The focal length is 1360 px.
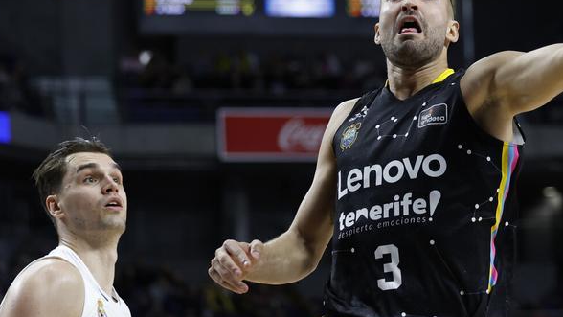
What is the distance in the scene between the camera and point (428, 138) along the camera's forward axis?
4.40 metres

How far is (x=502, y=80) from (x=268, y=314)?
18489 millimetres

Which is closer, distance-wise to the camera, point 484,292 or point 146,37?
point 484,292

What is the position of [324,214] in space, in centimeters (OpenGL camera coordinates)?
(16, -20, -496)

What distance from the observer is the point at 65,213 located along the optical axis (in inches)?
194

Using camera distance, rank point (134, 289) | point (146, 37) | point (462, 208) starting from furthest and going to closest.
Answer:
point (146, 37)
point (134, 289)
point (462, 208)

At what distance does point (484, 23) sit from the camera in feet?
90.4

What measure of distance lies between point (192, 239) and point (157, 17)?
234 inches

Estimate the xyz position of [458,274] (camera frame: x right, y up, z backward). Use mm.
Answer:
(562, -369, -4319)

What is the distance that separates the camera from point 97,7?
26845 mm

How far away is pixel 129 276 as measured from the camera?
2250cm

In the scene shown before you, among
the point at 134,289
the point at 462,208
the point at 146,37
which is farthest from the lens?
the point at 146,37

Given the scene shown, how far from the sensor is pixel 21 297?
4.54 metres

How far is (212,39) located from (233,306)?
654cm

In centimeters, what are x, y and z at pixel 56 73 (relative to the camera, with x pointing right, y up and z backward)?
(-445, 169, -2721)

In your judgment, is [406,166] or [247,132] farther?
[247,132]

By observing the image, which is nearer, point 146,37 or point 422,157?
point 422,157

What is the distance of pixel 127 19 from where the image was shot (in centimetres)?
2695

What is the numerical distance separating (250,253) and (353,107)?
692 mm

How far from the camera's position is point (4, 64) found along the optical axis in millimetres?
25364

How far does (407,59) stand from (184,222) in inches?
909

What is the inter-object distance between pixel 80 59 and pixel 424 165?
76.1ft

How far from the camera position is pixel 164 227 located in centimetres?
2735
